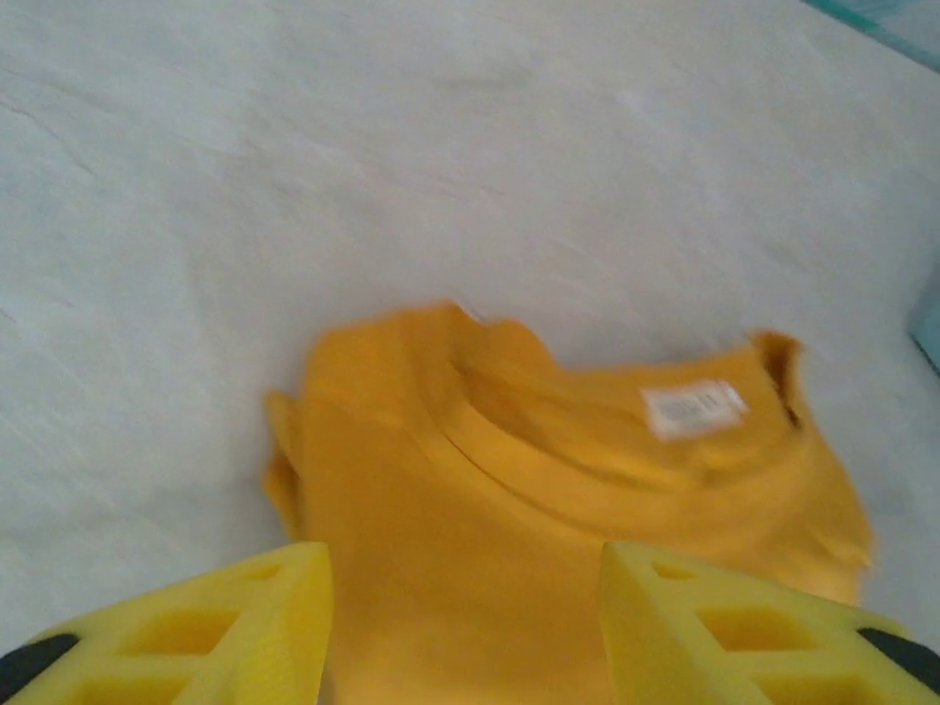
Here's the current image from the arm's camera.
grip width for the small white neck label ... 2.0 centimetres
